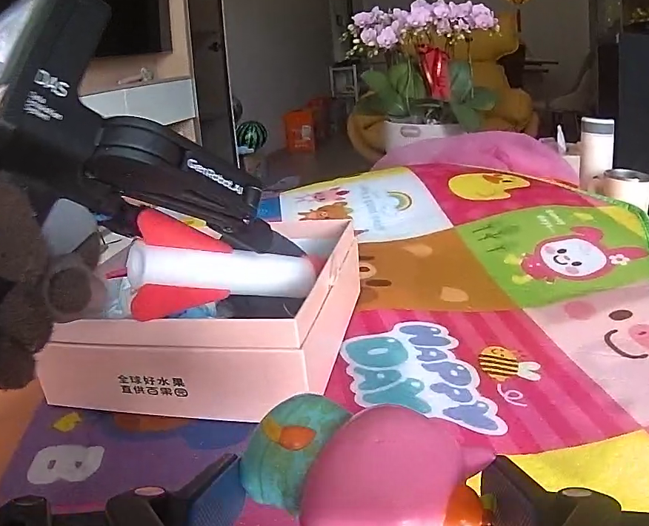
the point at (439,391)/the point at (599,513) farther from lens:
the point at (439,391)
the point at (596,259)/the point at (570,28) farther from lens:
the point at (570,28)
the point at (232,117)/the point at (161,224) farther from lens:
the point at (232,117)
distance from camera to the point at (227,217):
26.9 cm
